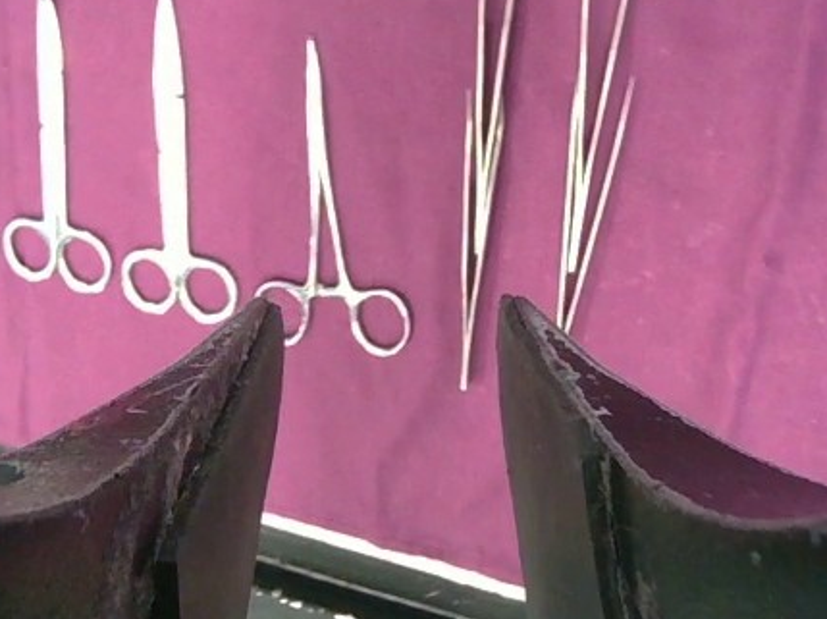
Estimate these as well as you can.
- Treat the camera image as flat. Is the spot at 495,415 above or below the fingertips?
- below
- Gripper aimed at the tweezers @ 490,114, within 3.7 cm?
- no
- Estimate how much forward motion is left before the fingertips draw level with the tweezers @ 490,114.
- about 131 mm
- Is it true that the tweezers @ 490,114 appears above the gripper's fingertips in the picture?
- yes
